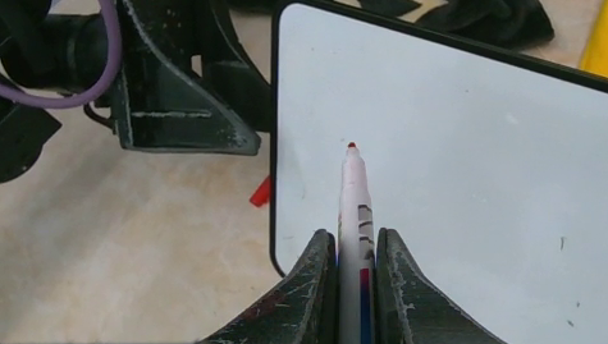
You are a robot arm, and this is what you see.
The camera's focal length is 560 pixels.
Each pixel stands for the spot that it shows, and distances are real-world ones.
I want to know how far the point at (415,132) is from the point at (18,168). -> Close to 281 millimetres.
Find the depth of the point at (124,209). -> Maybe 523 millimetres.
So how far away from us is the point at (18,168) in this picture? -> Maybe 411 millimetres.
